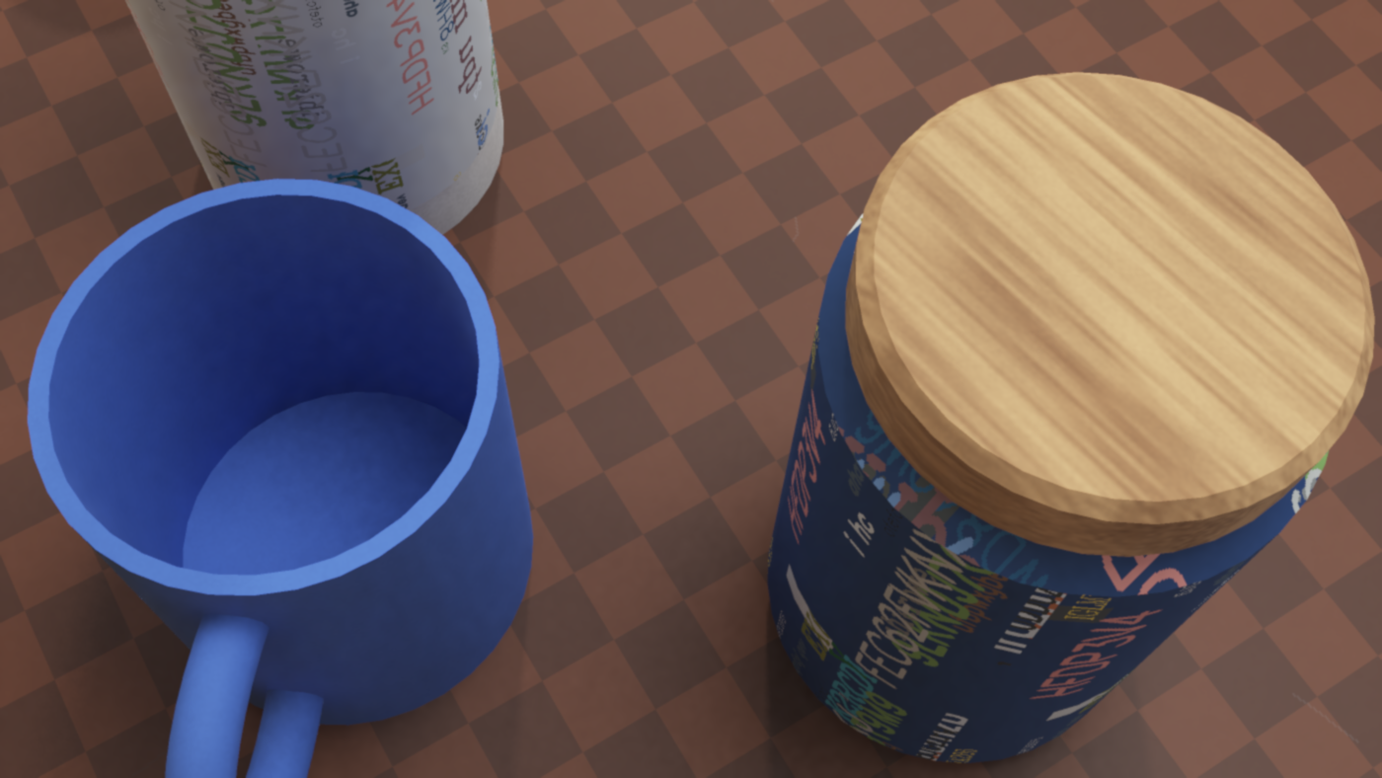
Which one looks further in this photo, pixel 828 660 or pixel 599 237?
pixel 599 237

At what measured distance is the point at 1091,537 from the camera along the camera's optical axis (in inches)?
7.03

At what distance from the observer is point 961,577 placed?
195 mm

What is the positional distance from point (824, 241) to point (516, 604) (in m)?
0.105

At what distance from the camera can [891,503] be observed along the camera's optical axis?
19.3cm

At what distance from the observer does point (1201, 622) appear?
29.4cm

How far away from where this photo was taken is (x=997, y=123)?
19.5 cm

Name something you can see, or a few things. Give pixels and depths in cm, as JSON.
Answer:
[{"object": "jar", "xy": [1055, 406], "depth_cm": 17.8}]

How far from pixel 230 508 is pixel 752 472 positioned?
0.103 meters

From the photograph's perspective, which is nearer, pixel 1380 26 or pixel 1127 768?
pixel 1127 768

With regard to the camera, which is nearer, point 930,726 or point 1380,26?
point 930,726

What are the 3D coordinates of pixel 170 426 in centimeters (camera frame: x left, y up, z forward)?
(9.5, -0.7, 27.4)

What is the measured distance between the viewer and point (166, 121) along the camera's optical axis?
0.339 metres

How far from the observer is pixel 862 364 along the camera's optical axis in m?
0.189

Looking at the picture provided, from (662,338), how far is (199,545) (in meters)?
0.101

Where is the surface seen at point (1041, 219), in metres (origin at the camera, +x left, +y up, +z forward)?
(-0.044, 0.021, 0.189)

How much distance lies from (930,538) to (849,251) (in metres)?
0.042

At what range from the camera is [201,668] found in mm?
216
